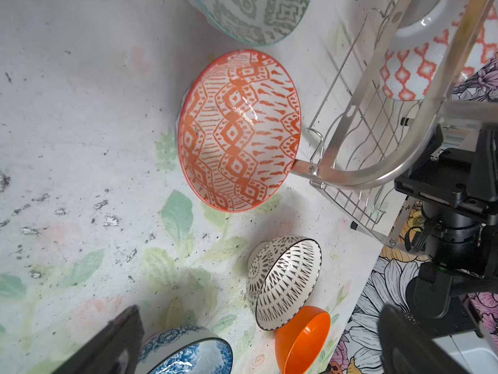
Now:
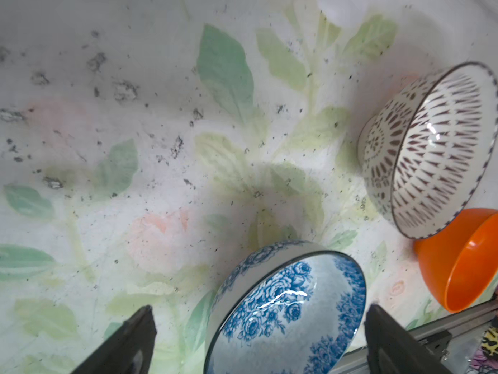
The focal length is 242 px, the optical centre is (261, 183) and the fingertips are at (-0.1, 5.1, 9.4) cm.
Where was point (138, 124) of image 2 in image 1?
[111, 240]
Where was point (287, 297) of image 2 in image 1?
[176, 366]
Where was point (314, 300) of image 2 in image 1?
[196, 370]
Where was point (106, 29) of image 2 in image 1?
[114, 188]
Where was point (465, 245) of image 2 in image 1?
[299, 334]
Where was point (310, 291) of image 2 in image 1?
[195, 362]
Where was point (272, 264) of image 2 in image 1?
[176, 346]
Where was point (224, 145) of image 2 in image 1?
[163, 255]
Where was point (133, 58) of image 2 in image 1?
[124, 204]
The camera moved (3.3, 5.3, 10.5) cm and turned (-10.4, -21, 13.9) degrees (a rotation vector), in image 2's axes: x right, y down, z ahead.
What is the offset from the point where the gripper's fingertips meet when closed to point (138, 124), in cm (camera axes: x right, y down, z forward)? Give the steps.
Same point in image 1: (111, 240)
Lens distortion: small
Without the rotation = (111, 240) rotated by (10.4, 21, -13.9) degrees = (227, 210)
Disparity in x = 227 − 138 = 89 px
Pixels from centre = 227 − 261 = -34 px
Depth = (focal length × move right − pixels from centre × move ahead) ÷ disparity = (242 × 3.3 − (-34) × 10.5) ÷ 89 = (798.6 − (-357)) ÷ 89 = 1155.6 ÷ 89 = 13.0 cm
Right of the camera ≈ -6.6 cm
Down from the camera ≈ -2.9 cm
From the fingertips = (right, down, depth) − fingertips = (-6.6, -2.9, 13.0) − (-0.1, 5.1, 9.4) = (-6.5, -8.0, 3.6) cm
Is that point where the fingertips would close? no
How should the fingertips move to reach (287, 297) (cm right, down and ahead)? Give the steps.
Same point in image 1: (176, 366)
Lens distortion: small, but non-square pixels can throw off triangulation
Depth by eye ≈ 20.5 cm
Right of the camera ≈ 2.3 cm
Down from the camera ≈ 9.1 cm
From the fingertips = (right, down, depth) − fingertips = (2.3, 9.1, 20.5) − (-0.1, 5.1, 9.4) = (2.4, 4.0, 11.1) cm
Is that point where the fingertips would close? no
